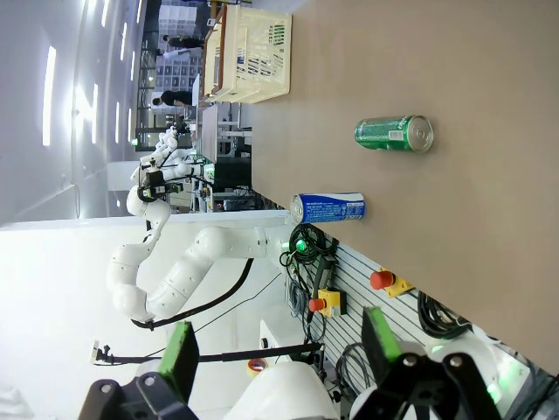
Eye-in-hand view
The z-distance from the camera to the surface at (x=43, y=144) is 93.5 in.
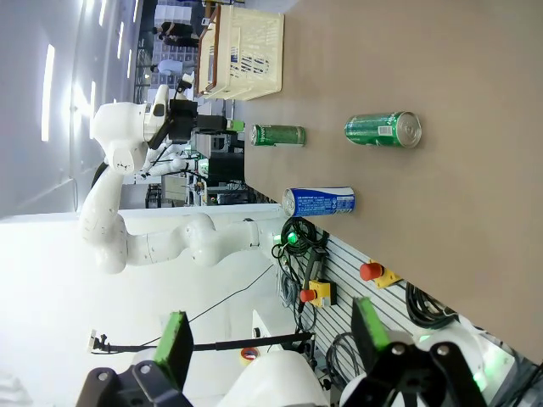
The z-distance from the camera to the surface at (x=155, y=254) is 39.7 in.
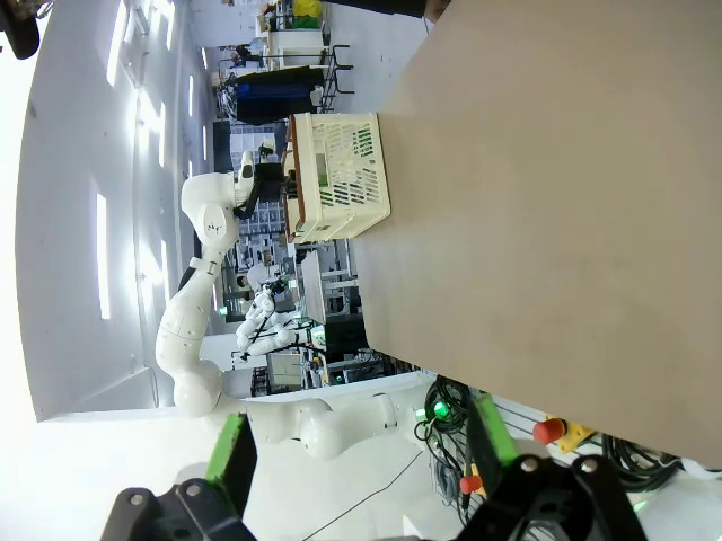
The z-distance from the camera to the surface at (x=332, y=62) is 156.9 in.
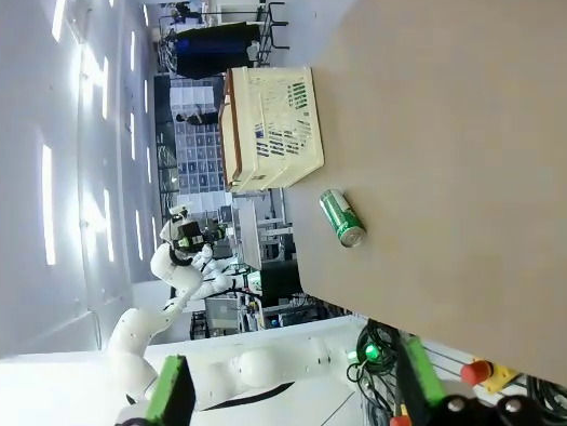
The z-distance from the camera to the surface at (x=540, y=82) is 11.7 in.
